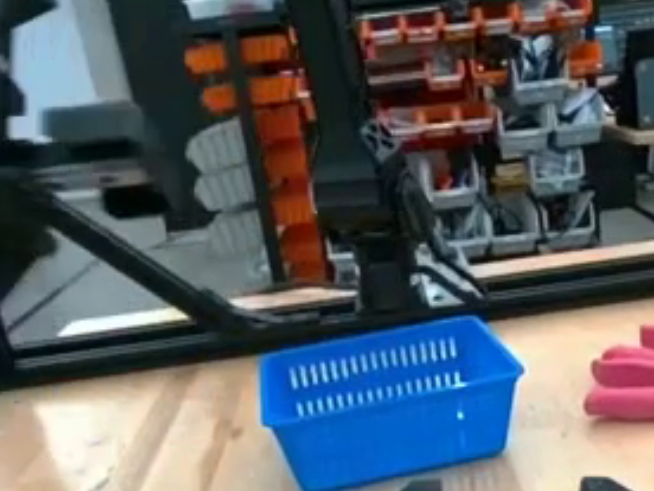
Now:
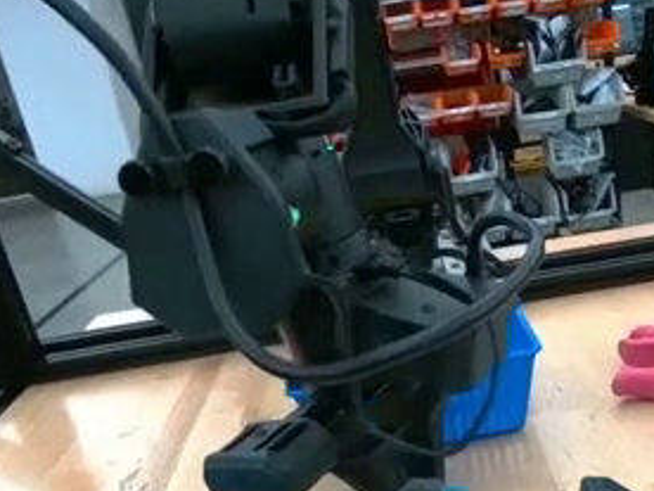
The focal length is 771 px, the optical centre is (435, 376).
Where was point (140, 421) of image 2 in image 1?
[112, 430]
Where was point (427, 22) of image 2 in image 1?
[412, 37]
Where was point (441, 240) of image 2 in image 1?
[419, 256]
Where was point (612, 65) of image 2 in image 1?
[594, 85]
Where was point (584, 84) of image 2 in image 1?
[566, 103]
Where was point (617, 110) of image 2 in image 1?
[597, 130]
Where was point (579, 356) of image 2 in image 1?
[552, 376]
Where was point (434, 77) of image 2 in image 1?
[417, 91]
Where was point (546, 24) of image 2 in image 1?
[529, 44]
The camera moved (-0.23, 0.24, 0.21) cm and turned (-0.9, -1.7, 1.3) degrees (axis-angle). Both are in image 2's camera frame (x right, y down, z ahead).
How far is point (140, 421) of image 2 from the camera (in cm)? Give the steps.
Match in image 1: (112, 430)
Lens distortion: small
Without the rotation = (112, 430) rotated by (0.9, 1.7, -1.3) degrees = (140, 424)
Parallax in y = 424 - 421 = 3 px, too small to triangulate
Depth by eye ~ 58.1 cm
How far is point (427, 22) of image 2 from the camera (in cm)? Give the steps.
Match in image 1: (412, 37)
Lens distortion: small
Without the rotation = (412, 37) rotated by (0.9, 1.7, -1.3) degrees = (427, 23)
Parallax in y = 23 - 22 = 1 px, too small to triangulate
Depth by eye ~ 197.7 cm
